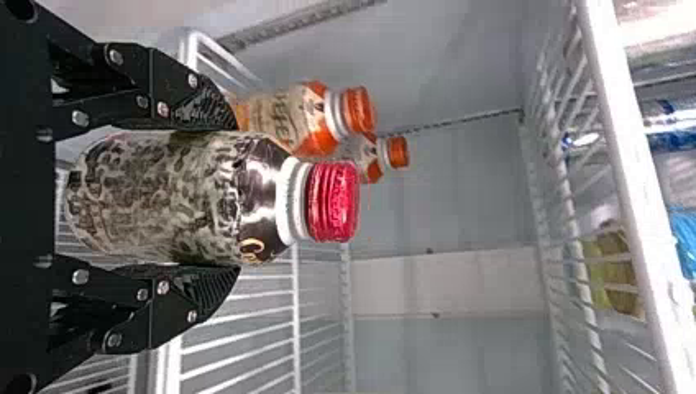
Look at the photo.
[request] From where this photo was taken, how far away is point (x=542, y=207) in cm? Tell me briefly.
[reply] 47 cm, roughly.
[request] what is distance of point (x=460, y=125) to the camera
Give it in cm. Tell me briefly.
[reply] Roughly 54 cm from the viewpoint.
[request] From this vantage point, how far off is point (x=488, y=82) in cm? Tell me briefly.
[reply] It's about 43 cm away.
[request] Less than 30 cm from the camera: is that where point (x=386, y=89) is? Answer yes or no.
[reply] No
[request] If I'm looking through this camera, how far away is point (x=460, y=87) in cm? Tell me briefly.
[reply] Looks like 44 cm.
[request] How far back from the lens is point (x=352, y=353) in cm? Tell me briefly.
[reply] The depth is 53 cm.
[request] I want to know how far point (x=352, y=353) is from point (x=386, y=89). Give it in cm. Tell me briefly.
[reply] Somewhere around 38 cm.
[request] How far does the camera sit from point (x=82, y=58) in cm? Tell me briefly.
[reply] I'd estimate 10 cm.
